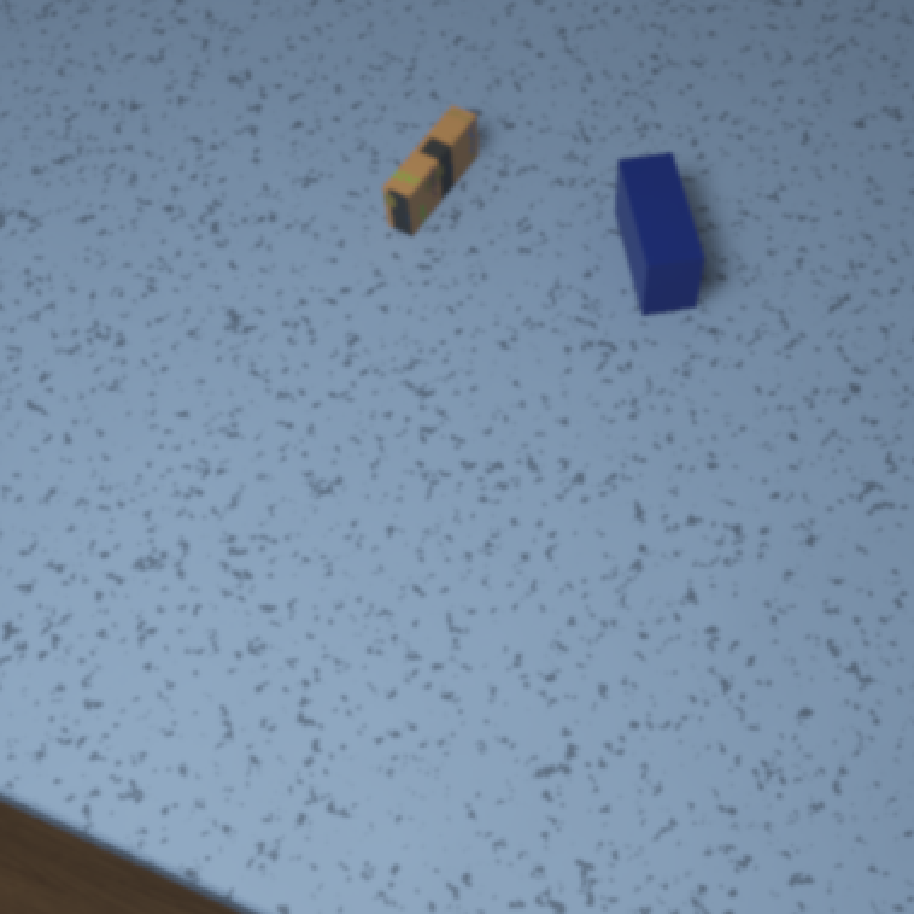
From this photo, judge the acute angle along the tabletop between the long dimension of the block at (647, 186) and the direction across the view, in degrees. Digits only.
82
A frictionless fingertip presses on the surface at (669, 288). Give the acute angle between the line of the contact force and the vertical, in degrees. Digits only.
90
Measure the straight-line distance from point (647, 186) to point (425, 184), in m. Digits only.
0.11
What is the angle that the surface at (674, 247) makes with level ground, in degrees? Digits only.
0
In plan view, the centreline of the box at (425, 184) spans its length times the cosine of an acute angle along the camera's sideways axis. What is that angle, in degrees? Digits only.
58
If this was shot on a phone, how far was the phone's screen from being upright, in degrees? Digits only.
59
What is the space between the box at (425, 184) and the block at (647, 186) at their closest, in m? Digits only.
0.08
